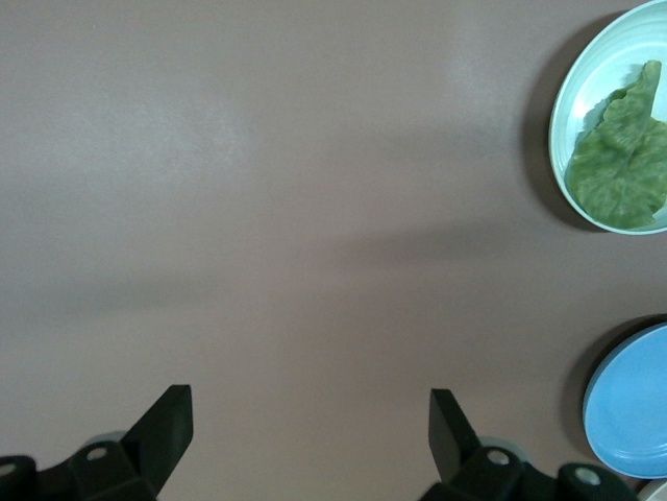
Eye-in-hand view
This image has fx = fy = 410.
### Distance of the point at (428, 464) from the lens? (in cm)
It's about 46.1 centimeters away.

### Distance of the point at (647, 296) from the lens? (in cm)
It's about 42.4 centimeters away.

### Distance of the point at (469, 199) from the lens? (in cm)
It's about 38.5 centimeters away.

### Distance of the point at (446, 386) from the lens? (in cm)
It's about 43.6 centimeters away.

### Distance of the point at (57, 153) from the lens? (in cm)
It's about 35.1 centimeters away.

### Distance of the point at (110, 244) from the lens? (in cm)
It's about 37.4 centimeters away.

